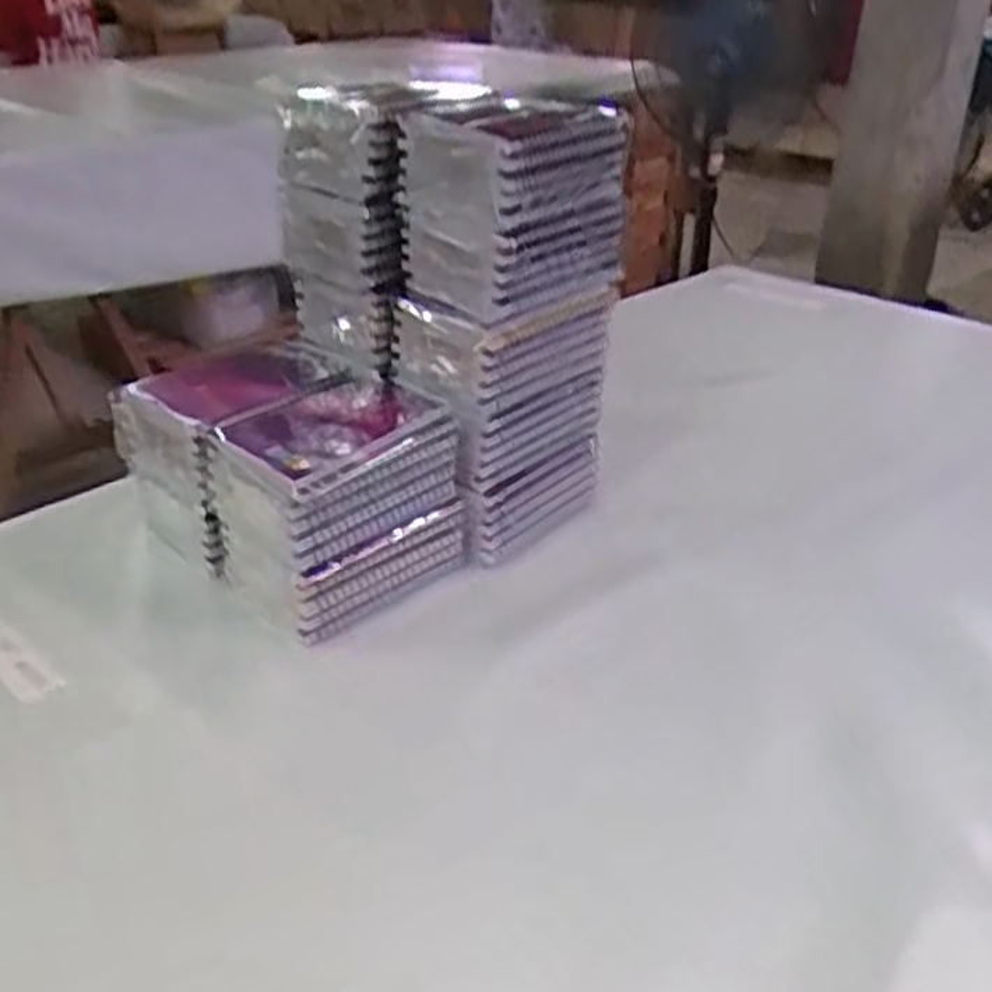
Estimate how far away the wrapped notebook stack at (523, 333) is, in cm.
71.0
